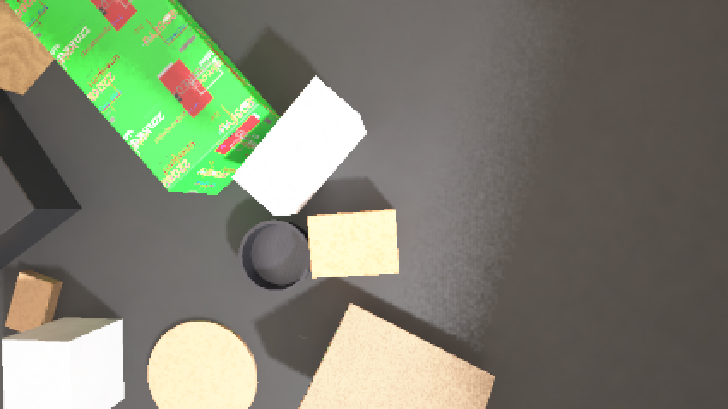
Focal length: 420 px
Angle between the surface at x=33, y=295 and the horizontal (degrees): 0°
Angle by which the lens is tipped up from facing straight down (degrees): 4°
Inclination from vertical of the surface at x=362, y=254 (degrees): 90°
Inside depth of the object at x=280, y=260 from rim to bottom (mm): 19 mm
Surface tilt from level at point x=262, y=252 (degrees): 0°
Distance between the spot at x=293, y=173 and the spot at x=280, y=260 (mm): 94 mm
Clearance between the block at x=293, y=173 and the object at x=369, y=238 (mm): 12 mm
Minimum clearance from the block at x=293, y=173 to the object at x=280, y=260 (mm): 7 mm
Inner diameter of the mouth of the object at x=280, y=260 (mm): 52 mm
